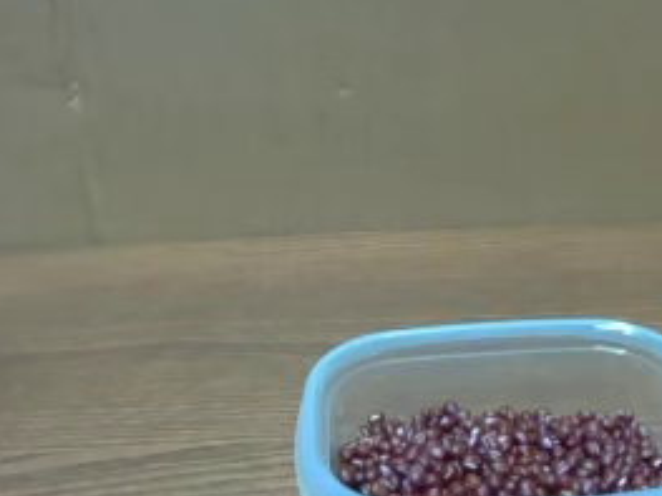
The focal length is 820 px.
distance from camera to point (225, 122) ... 60.1 centimeters
point (383, 147) observed depth ... 60.6 centimeters
Euclidean distance point (21, 406) to point (225, 122) ... 24.9 centimeters
which farther point (210, 177) or point (21, 406) ... Point (210, 177)
point (640, 159) distance from lens ... 60.6 centimeters
point (585, 44) range from camera ... 57.1 centimeters
point (144, 487) z distance from camera ... 38.2 centimeters
